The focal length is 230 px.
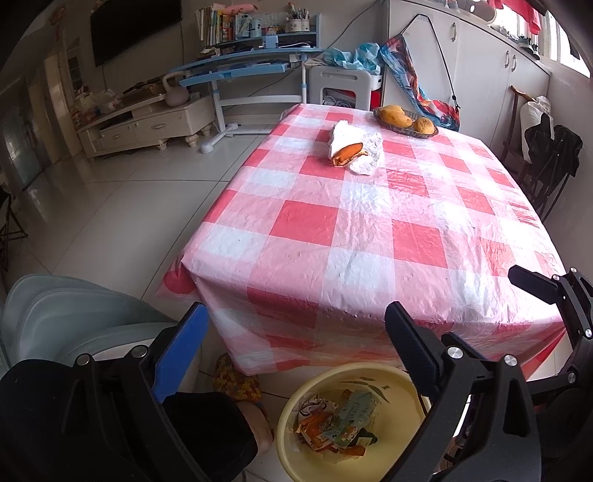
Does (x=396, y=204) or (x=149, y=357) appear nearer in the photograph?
(x=149, y=357)

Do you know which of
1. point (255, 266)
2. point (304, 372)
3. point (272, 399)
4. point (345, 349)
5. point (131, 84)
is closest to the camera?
point (255, 266)

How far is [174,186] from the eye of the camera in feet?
3.490

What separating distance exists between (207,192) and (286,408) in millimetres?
967

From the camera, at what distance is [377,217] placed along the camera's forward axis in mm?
222

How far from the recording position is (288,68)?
84.9cm

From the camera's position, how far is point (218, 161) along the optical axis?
1.207m

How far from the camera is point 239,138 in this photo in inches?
55.16

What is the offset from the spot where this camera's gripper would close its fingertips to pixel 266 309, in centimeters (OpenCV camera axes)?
(-2.4, 2.3, 5.6)

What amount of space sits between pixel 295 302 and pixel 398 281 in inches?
3.33

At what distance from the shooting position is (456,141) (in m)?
0.386

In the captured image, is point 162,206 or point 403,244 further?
point 162,206

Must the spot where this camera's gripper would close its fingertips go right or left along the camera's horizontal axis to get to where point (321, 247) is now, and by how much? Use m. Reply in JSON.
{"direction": "right", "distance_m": 0.023}

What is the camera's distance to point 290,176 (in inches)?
10.80

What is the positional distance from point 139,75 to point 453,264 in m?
2.369

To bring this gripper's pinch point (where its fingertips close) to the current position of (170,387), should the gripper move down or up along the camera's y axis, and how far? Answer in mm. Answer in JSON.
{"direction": "down", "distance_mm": 20}

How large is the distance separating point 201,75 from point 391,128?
3.263ft

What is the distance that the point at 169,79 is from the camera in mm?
1031

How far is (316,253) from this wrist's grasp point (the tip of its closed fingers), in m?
0.069

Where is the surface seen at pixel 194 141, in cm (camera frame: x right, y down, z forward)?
(-69.6, -68.2, 135.9)

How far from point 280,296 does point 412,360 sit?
0.111 meters

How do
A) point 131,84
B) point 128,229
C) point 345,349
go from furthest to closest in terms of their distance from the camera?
point 131,84 → point 128,229 → point 345,349

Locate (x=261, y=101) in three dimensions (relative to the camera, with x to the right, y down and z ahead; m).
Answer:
(-0.209, -0.877, 1.232)

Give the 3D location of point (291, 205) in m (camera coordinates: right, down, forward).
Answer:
(-0.004, -0.036, 0.235)

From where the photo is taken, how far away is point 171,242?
797mm

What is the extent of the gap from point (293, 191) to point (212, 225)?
9.7cm

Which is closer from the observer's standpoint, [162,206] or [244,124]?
[162,206]
